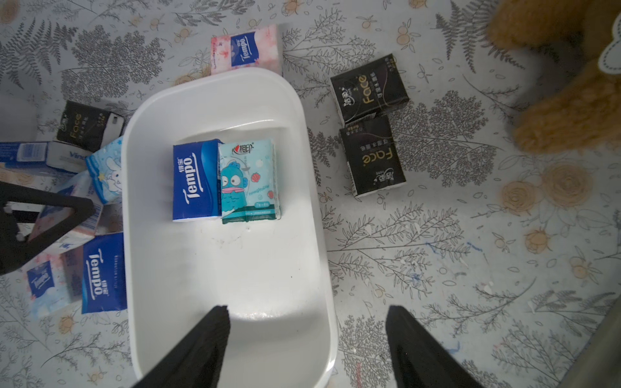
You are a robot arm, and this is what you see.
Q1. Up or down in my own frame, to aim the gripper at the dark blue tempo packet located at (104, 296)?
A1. Down

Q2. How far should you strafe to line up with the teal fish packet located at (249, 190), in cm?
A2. 5.5 cm left

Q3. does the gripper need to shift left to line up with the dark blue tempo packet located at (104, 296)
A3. Yes

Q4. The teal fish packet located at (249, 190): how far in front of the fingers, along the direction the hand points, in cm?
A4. 11.8 cm

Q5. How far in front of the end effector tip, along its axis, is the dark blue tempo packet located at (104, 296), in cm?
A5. 8.7 cm

